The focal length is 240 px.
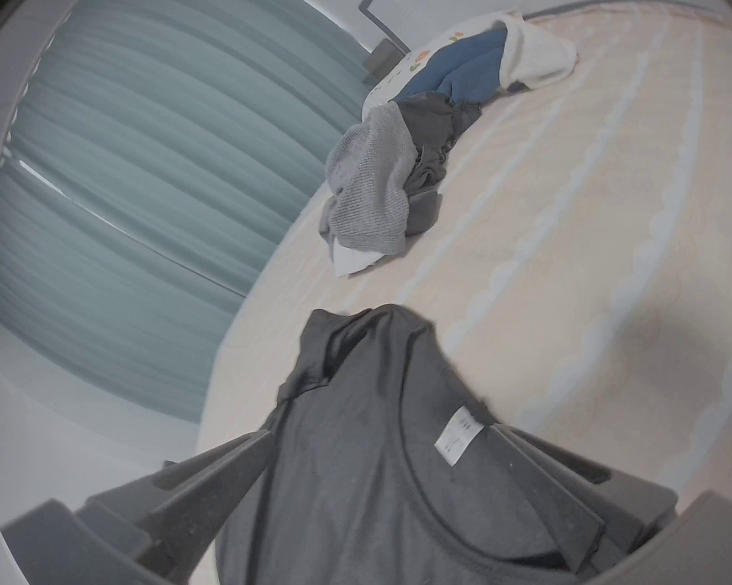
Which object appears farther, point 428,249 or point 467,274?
point 428,249

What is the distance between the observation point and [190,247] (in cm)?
127.0

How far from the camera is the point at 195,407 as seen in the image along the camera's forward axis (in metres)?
1.795

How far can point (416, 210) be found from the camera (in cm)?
24.5

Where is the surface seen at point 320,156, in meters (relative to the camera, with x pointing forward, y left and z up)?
(1.285, 0.269, 0.796)

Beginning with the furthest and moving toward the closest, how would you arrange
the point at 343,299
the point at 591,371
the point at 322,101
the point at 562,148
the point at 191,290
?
1. the point at 191,290
2. the point at 322,101
3. the point at 343,299
4. the point at 562,148
5. the point at 591,371

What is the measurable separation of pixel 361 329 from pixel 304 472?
0.163 meters

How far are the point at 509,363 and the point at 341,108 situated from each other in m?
1.556

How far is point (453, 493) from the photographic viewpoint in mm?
104

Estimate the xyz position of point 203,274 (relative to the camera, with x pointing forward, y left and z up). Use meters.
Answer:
(1.367, 1.054, 0.136)

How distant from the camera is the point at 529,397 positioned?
10.4 centimetres

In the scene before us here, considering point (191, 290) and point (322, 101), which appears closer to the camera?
point (322, 101)

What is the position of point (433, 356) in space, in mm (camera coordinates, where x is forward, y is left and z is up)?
(166, -50, -47)

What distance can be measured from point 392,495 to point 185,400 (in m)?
2.479

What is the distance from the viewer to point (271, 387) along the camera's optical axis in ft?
1.207

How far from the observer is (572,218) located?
12.8 centimetres

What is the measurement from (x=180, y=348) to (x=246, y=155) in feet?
4.755

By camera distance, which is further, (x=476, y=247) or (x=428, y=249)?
(x=428, y=249)

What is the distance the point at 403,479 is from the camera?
0.130 metres

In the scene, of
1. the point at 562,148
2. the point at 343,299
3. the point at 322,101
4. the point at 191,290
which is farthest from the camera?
the point at 191,290

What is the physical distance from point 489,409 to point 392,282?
0.161 meters

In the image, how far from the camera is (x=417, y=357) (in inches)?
6.95

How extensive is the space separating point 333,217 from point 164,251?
5.160 feet
